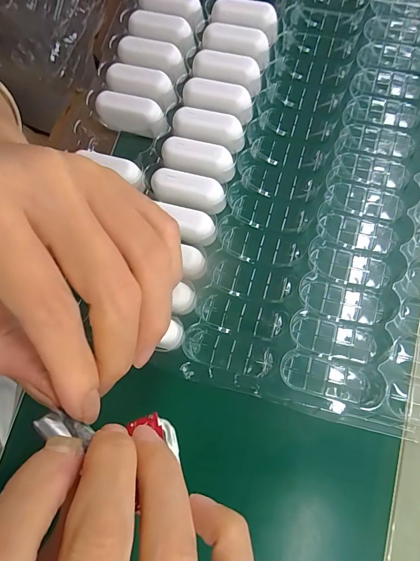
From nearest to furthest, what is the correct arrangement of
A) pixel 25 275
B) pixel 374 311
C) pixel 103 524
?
pixel 103 524 < pixel 25 275 < pixel 374 311

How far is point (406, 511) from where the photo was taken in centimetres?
23.5

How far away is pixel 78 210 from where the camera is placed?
0.12 meters

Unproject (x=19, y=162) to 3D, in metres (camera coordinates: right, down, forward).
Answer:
(-0.059, -0.036, 0.115)

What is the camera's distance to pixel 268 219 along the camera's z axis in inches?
11.99

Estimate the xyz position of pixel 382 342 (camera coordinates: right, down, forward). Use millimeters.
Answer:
(138, 49, 262)

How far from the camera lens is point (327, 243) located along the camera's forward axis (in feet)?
0.96

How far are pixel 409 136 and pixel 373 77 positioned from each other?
68 millimetres

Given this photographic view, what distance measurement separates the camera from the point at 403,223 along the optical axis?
28.6 centimetres

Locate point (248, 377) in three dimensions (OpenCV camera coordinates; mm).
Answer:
(31, 77, 266)

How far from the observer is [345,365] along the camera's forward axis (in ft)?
0.85

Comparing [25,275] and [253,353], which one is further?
[253,353]

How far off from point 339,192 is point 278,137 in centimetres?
7.6

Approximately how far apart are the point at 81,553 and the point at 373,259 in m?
0.27

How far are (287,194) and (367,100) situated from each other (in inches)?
4.60

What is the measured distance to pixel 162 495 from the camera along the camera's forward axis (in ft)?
0.33

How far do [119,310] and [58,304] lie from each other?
19 millimetres

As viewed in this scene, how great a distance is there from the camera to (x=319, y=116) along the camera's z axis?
323 millimetres

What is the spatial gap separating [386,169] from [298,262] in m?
0.12

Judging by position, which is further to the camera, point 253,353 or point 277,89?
point 277,89

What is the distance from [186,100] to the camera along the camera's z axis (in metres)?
0.32

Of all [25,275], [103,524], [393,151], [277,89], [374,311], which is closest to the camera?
[103,524]

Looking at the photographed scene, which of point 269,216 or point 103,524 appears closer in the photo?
point 103,524
